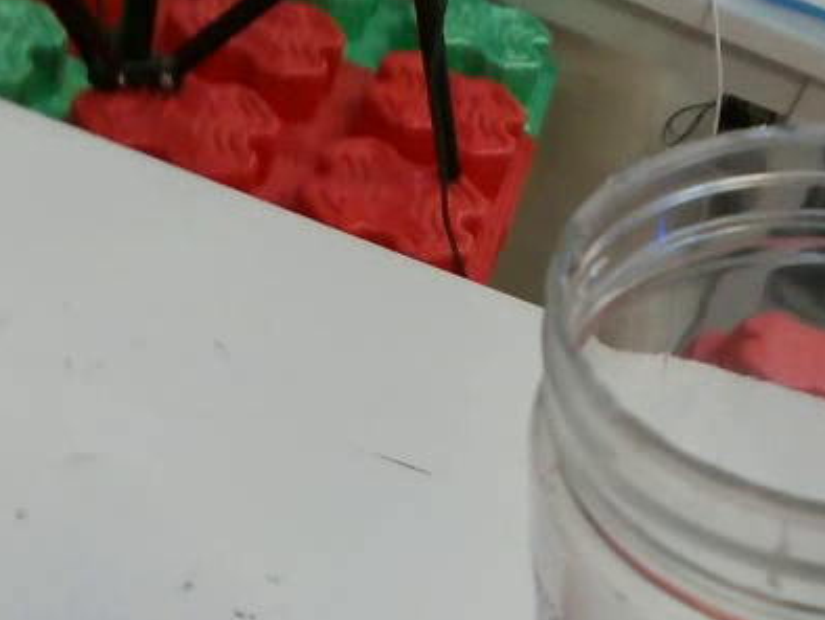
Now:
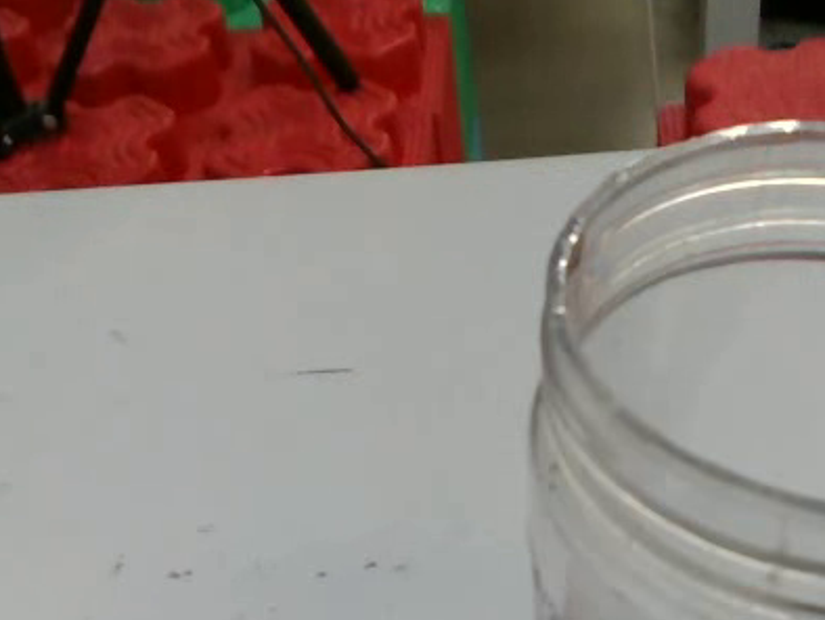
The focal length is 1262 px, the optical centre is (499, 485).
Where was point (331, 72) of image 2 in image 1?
[446, 155]
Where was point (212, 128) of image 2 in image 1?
[311, 156]
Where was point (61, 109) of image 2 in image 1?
[182, 74]
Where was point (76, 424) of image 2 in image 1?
[168, 420]
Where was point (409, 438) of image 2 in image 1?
[470, 562]
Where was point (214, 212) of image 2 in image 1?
[330, 261]
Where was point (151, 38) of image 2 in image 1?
[274, 38]
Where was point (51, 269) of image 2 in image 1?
[167, 249]
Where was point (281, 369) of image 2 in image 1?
[367, 446]
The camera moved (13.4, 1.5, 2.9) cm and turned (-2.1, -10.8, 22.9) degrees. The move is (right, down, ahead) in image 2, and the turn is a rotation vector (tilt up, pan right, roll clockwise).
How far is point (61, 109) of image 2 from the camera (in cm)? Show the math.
Same point in image 1: (182, 74)
Lens distortion: small
With the camera's turn undone = (182, 74) rotated by (2.1, 10.8, -22.9) degrees = (280, 147)
Shift in x = 280 - 61 = 219 px
Pixels from centre = 280 - 499 = -219 px
Depth = (focal length · move right - pixels from centre · move ahead) / shift = (1262 · 13.4 - (-219) · 2.9) / 219 = (16910.8 - (-635.1)) / 219 = 17545.9 / 219 = 80.1 cm
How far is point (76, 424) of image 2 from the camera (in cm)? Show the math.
Same point in image 1: (168, 420)
Lens distortion: small
With the camera's turn undone = (168, 420) rotated by (2.1, 10.8, -22.9) degrees = (399, 461)
Shift in x = 399 - 76 = 323 px
Pixels from centre = 399 - 499 = -100 px
Depth = (focal length · move right - pixels from centre · move ahead) / shift = (1262 · 13.4 - (-100) · 2.9) / 323 = (16910.8 - (-290)) / 323 = 17200.8 / 323 = 53.3 cm
